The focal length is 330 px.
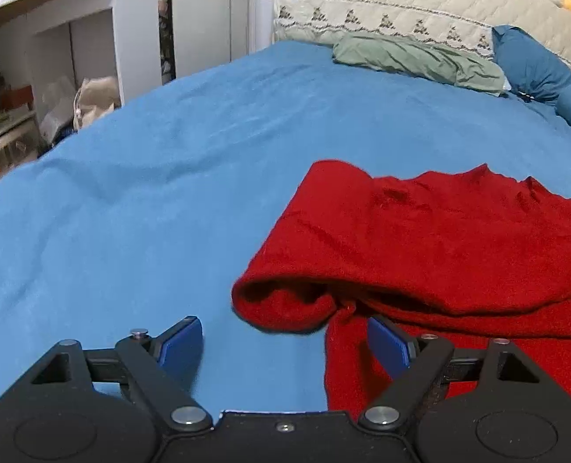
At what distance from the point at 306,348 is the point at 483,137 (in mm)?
510

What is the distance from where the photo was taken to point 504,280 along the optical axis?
0.186 m

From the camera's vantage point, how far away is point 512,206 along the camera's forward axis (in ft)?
0.903

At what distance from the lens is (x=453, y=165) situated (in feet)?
1.150

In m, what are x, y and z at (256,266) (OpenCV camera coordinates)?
(-0.016, 0.019, 0.173)

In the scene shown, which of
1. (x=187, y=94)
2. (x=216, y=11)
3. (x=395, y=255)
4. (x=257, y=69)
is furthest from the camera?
(x=216, y=11)

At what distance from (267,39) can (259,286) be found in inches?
60.89

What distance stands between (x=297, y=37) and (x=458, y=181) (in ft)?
4.095

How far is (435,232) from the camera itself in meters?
0.231

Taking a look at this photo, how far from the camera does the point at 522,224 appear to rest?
0.247m

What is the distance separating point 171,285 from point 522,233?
0.286m

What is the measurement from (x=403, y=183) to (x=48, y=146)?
36.85 inches

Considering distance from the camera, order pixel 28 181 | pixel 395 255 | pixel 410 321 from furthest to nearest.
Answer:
1. pixel 28 181
2. pixel 395 255
3. pixel 410 321

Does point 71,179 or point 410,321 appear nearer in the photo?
point 410,321

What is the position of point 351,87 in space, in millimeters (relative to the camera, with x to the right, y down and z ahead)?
(137, -307, 630)

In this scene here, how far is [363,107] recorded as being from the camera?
51.1 centimetres

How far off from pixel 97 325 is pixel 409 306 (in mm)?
177

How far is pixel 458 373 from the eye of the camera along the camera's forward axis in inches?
3.45

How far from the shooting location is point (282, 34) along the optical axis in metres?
1.262

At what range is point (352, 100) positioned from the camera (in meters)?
0.543

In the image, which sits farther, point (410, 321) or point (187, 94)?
point (187, 94)

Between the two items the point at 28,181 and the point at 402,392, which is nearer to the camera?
the point at 402,392

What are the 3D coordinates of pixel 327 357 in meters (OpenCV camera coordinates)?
(0.021, 0.062, 0.150)
